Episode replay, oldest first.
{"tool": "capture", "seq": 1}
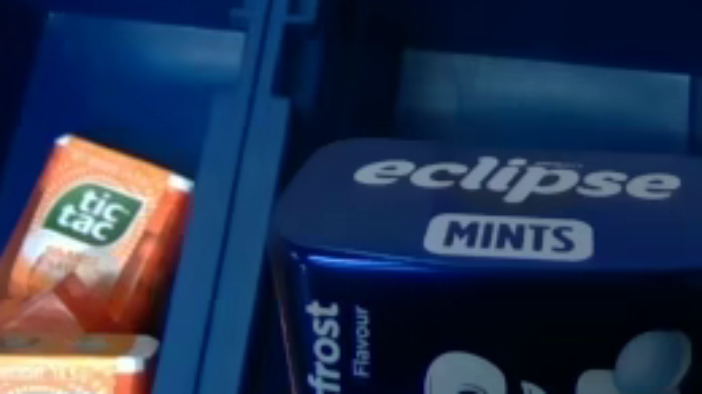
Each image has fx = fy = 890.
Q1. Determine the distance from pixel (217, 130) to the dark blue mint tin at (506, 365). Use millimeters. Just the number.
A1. 111

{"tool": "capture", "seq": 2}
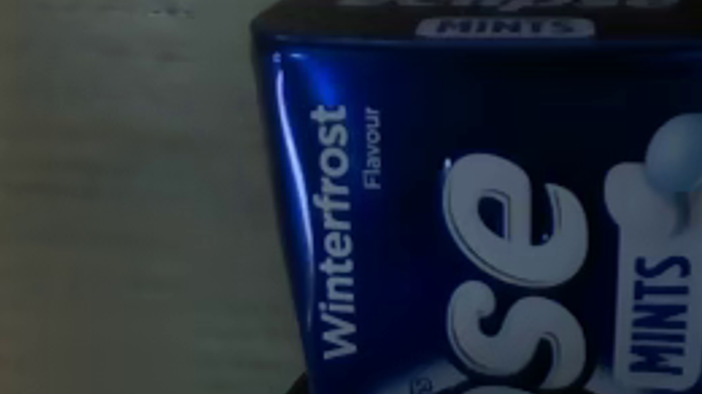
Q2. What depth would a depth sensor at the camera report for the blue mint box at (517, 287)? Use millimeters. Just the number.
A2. 68

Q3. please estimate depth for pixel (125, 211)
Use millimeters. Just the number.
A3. 100

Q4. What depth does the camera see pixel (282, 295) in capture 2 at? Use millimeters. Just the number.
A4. 101

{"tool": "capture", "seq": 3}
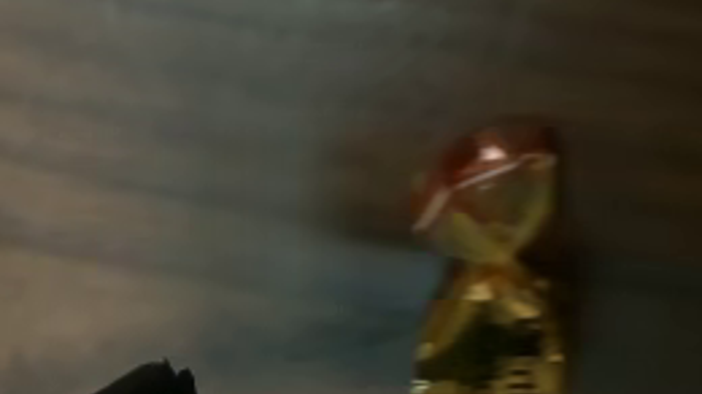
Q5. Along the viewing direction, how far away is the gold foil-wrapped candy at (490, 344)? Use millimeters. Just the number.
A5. 115

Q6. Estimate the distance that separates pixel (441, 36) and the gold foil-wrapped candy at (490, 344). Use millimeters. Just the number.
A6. 40

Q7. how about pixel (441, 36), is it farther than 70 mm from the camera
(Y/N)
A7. Y

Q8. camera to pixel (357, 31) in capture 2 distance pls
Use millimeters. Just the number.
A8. 66

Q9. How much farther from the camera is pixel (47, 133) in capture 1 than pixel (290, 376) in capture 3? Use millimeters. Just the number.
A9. 113

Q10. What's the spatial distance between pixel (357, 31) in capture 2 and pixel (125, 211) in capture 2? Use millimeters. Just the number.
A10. 43

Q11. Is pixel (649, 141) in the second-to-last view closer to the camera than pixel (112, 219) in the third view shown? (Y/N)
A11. Y

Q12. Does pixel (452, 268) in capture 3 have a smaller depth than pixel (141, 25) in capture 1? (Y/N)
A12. Y

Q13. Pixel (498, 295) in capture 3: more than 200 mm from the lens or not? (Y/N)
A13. N

